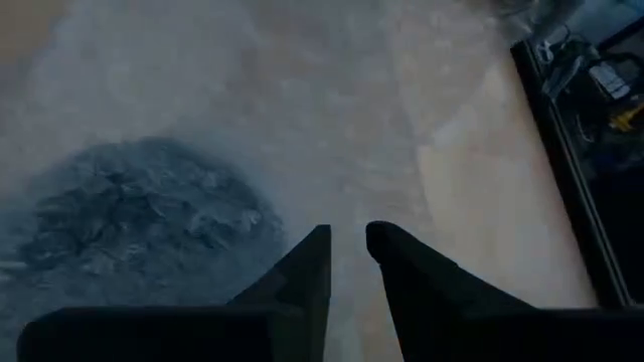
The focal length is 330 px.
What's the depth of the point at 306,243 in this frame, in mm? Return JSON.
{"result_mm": 87}
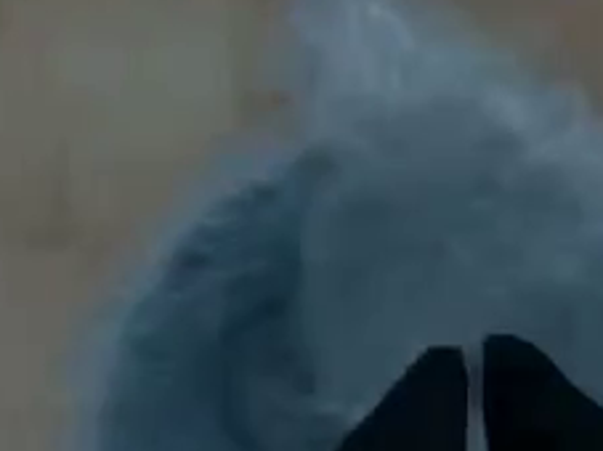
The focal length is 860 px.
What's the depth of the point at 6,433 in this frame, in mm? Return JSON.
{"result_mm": 209}
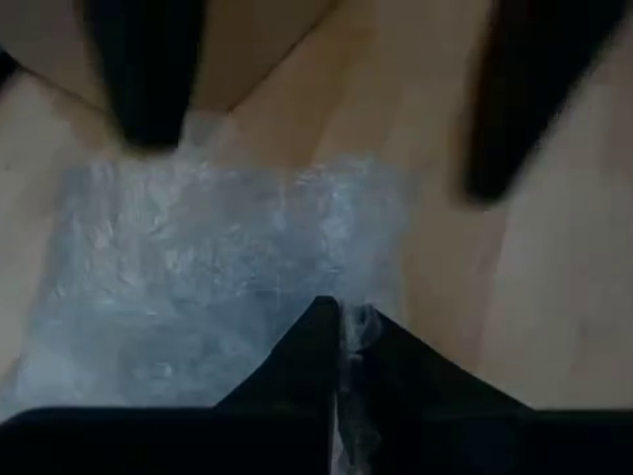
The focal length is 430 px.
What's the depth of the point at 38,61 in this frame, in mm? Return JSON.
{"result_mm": 350}
